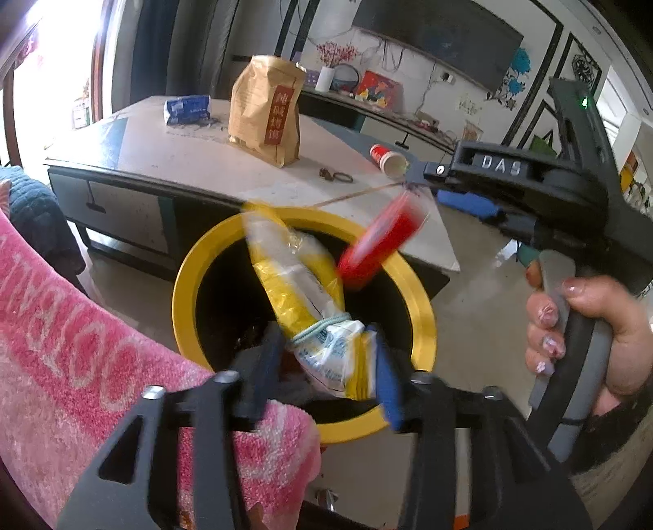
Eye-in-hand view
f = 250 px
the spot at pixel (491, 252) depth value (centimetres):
164.0
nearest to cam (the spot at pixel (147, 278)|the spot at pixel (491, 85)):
spot at pixel (147, 278)
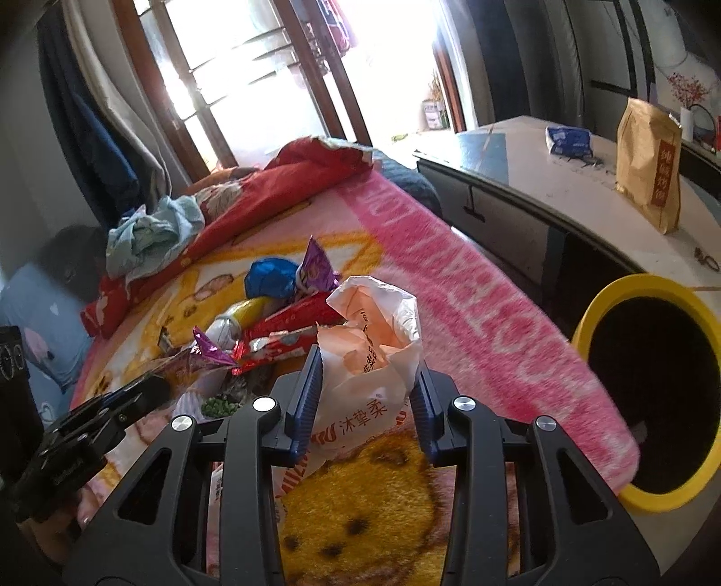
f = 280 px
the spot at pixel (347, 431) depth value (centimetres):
10.5
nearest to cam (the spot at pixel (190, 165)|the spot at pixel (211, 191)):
spot at pixel (211, 191)
